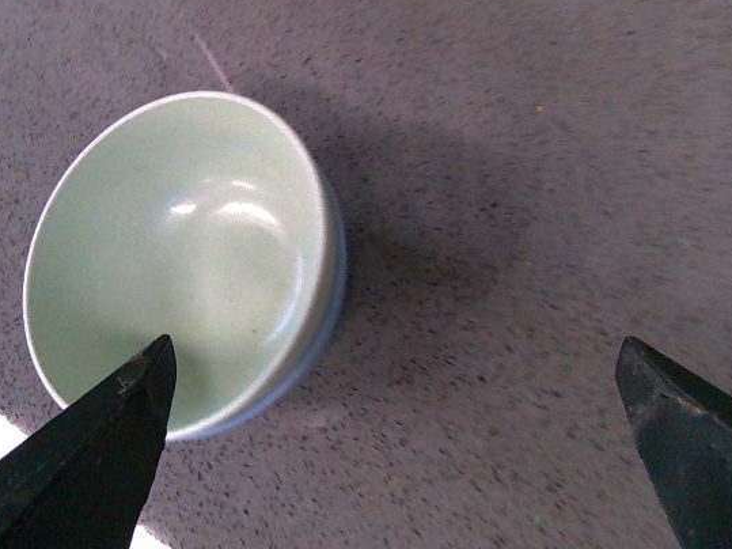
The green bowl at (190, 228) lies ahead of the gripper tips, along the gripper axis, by 161 millimeters.
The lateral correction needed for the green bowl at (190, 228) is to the left.
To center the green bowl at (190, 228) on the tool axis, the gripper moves 84 millimeters left and 67 millimeters down.
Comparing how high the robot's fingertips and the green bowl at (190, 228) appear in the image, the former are lower.
